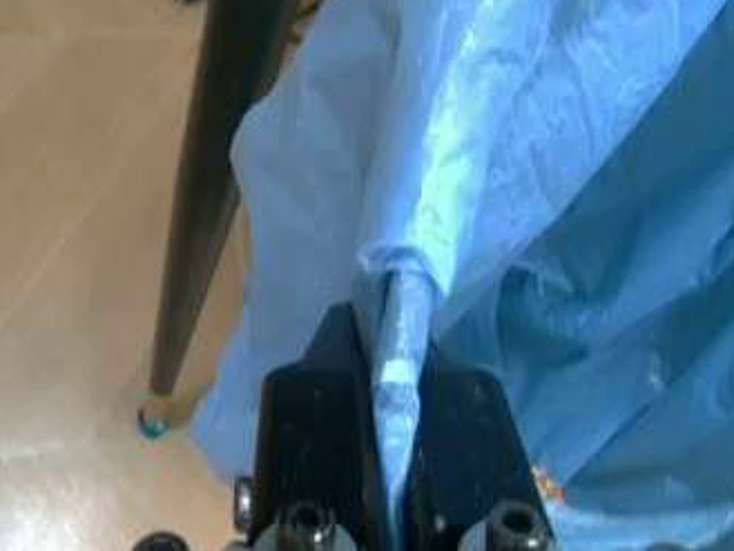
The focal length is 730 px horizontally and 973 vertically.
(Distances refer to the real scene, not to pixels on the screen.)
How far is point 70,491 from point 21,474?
0.174ft

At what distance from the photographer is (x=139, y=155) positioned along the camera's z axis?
873 mm

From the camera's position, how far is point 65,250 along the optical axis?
815mm

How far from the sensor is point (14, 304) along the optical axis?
0.781 metres

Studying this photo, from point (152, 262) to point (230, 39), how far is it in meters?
0.509

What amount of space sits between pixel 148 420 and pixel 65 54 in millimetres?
368

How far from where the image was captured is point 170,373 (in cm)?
67.1

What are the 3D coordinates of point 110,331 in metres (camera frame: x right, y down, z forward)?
(-0.293, 0.048, 0.806)

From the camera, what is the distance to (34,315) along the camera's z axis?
2.575 ft

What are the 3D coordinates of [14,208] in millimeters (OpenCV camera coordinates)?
(-406, -58, 810)

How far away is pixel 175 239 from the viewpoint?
515 millimetres

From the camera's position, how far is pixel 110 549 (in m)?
0.740

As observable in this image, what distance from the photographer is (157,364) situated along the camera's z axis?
2.168ft

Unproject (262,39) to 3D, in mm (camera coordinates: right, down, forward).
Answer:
(-53, -88, 369)

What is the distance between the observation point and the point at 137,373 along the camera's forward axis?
801mm

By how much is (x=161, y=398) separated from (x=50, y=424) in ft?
0.467
